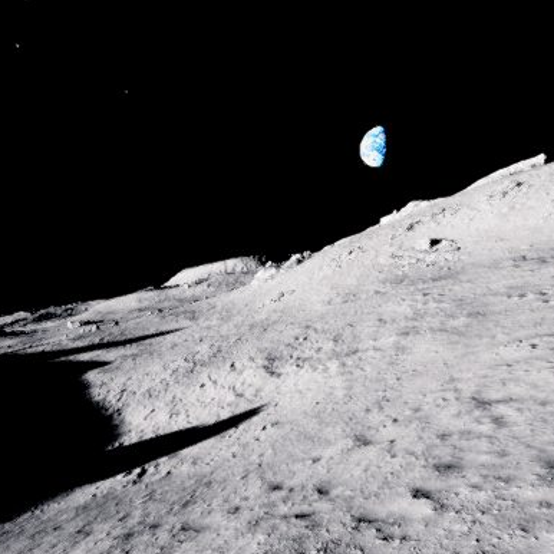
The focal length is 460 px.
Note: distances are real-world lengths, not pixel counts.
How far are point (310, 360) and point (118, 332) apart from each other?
56068 mm

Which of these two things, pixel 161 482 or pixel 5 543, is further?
pixel 161 482

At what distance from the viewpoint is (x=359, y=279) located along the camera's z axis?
5644cm

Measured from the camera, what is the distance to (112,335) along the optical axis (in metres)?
76.1

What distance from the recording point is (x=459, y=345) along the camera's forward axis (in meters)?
21.0

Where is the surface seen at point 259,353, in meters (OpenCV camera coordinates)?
(-1.54, 6.02, 36.77)

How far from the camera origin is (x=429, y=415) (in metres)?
12.6

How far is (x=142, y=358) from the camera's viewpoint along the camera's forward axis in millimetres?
51352

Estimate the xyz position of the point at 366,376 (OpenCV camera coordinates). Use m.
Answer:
(4.09, 4.60, 21.94)

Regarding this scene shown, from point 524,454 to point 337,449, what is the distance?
18.1ft

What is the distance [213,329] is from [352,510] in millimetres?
54638

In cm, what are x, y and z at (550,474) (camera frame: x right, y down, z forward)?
(377, 272, 678)

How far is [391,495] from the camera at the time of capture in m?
7.80

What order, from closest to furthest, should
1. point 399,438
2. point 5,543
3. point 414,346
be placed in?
point 399,438, point 5,543, point 414,346

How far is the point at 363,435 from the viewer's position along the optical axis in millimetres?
13077

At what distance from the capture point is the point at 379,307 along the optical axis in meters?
38.0

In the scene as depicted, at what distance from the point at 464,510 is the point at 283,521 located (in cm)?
304

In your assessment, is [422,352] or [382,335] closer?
[422,352]

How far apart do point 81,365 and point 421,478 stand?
190 feet

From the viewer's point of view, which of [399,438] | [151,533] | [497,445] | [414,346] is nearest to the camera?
[497,445]

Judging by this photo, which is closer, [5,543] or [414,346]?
[5,543]

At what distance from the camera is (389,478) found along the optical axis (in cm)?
869

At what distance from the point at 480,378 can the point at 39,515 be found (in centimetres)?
1524
